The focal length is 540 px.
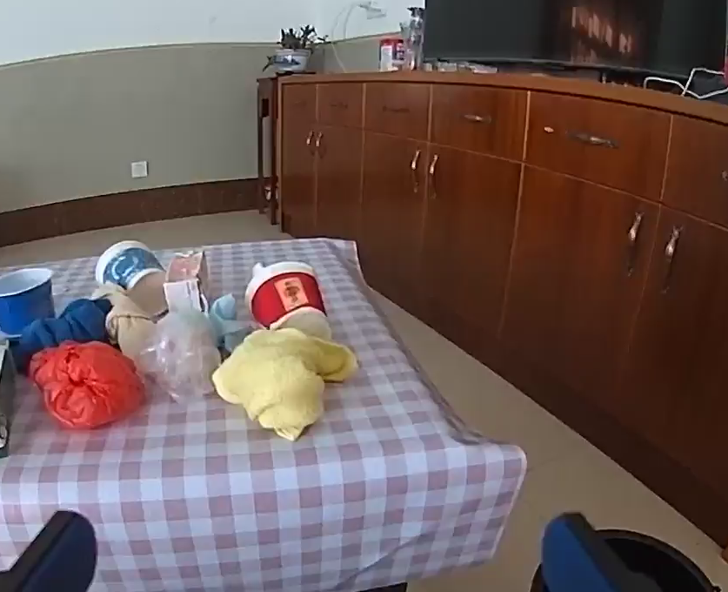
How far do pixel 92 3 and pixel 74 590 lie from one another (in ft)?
9.76

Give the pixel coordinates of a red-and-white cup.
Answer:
(286, 294)

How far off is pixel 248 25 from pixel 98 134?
1.00 meters

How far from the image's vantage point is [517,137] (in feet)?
3.89

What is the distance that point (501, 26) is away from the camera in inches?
58.23

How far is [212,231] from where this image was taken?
259.6 centimetres

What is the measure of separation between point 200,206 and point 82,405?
8.867 feet

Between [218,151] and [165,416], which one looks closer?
[165,416]

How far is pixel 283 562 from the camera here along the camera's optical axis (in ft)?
1.10

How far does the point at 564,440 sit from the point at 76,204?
2.56 metres

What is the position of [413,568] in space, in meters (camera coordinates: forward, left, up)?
(0.385, -0.043, -0.216)

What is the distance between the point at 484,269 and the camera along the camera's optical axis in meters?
1.36

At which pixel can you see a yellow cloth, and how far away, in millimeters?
(281,380), 344 millimeters

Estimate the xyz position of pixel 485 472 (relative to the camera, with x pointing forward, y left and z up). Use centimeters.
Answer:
(35.2, -8.7, -12.1)

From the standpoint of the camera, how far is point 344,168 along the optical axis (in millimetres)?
1940

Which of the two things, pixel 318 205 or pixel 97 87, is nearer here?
pixel 318 205

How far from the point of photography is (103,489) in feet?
0.96

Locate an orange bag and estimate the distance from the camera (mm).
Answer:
[86,384], 336 mm

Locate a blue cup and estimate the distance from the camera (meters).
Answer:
(15, 301), 0.469 meters

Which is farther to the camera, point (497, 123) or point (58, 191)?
point (58, 191)

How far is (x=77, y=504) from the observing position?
28.6 cm
